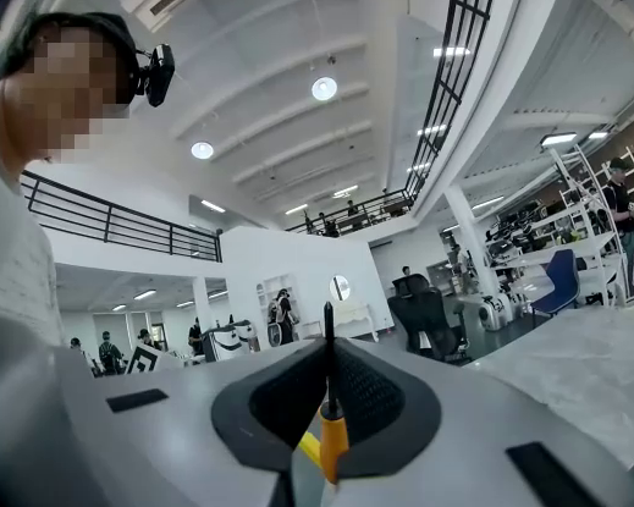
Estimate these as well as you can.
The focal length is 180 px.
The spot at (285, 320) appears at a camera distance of 3837 millimeters.
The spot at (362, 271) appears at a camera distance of 4078 millimeters.
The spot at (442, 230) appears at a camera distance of 5803 millimeters.
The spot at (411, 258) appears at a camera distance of 5482 millimeters.
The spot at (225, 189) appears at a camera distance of 6383 millimeters.
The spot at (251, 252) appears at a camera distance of 4731 millimeters.
